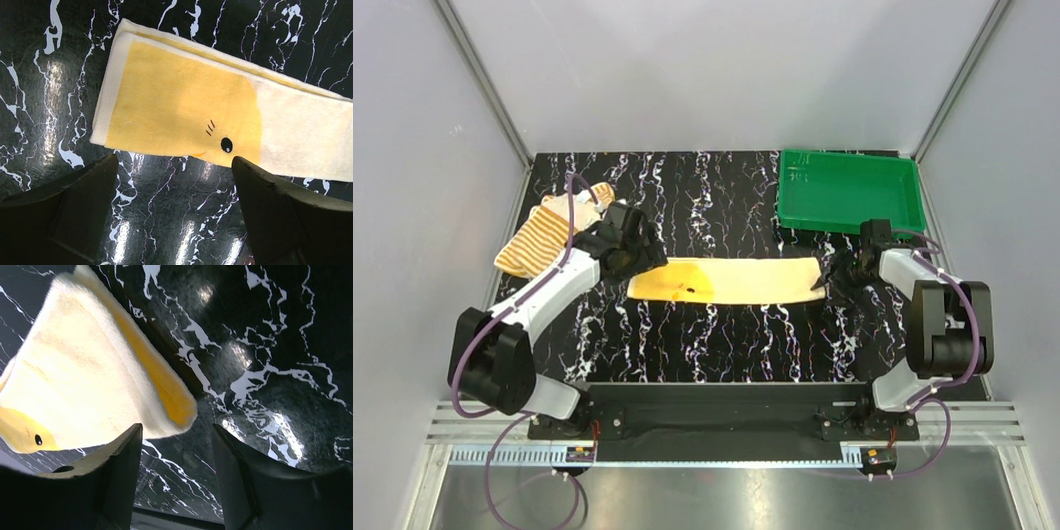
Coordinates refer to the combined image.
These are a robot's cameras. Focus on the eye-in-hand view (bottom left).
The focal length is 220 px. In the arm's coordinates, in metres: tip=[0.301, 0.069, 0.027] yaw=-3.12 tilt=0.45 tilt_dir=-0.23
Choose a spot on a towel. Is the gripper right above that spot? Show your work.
Towel: pixel (94, 375)
Where the gripper would land: (176, 427)
Offset right in the picture ≈ -0.074 m
Offset up in the picture ≈ 0.017 m
Picture right, in the arm's axes = (cos(yaw), sin(yaw)) = (cos(-3.12), sin(-3.12)) = (-1.000, -0.022)
Picture up, in the arm's axes = (-sin(yaw), cos(yaw)) = (0.022, -1.000)
Move = offset right · picture right + offset up · picture up = -0.074 · (-1.000, -0.022) + 0.017 · (0.022, -1.000) = (0.074, -0.015) m
New position = tip + move = (0.301, 0.069) + (0.074, -0.015) = (0.375, 0.054) m
Length of the move = √(0.074² + (-0.015)²) = 0.076 m
Lined up (within 0.02 m)? 0.076 ≥ 0.02, so no
